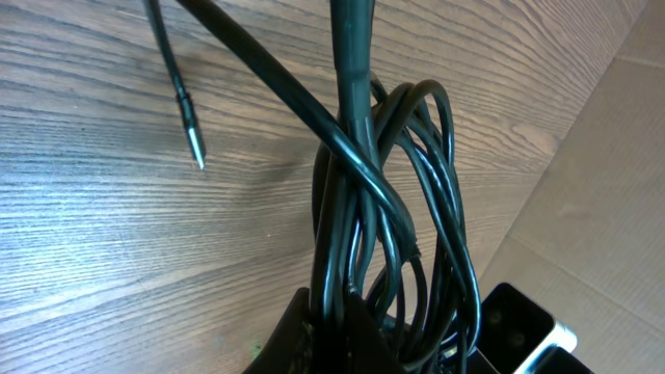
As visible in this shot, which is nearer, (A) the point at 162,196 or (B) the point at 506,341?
(B) the point at 506,341

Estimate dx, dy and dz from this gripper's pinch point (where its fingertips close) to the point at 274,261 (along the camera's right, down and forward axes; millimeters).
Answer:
(-53, 35, 217)

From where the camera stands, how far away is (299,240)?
317 millimetres

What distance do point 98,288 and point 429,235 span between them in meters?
0.399

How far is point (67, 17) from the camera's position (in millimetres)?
146

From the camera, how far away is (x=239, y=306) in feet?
1.027

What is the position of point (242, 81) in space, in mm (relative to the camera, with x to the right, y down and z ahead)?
(-56, -65, 208)

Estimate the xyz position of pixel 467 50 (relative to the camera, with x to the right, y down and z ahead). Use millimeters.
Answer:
(131, -135, 330)

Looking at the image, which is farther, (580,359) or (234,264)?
(580,359)

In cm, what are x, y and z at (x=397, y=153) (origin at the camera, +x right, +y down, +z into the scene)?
(6.5, -3.5, 34.5)

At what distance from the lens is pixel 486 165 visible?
0.494 meters

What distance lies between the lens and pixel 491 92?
401 mm

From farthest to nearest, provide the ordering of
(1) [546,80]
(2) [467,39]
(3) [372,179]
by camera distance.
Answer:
(1) [546,80], (2) [467,39], (3) [372,179]

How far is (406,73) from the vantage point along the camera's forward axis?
0.294m

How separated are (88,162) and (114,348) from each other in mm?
155

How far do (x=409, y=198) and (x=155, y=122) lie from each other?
0.294 metres

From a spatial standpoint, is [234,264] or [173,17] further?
[234,264]

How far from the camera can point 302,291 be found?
8.9cm

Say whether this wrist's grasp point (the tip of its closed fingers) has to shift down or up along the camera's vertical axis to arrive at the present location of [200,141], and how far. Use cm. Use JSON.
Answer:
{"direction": "up", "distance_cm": 6.2}

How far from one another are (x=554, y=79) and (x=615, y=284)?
1.323ft

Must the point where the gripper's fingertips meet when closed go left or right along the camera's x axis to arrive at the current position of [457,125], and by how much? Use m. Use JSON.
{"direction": "right", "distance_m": 0.144}

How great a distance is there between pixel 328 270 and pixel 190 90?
15.7cm

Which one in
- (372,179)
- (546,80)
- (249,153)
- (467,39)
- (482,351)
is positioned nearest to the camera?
(372,179)

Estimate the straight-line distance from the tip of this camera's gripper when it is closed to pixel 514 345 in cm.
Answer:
14.3

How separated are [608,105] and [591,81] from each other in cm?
5.8

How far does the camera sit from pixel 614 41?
562 millimetres

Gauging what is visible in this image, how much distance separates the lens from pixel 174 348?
28.7 cm
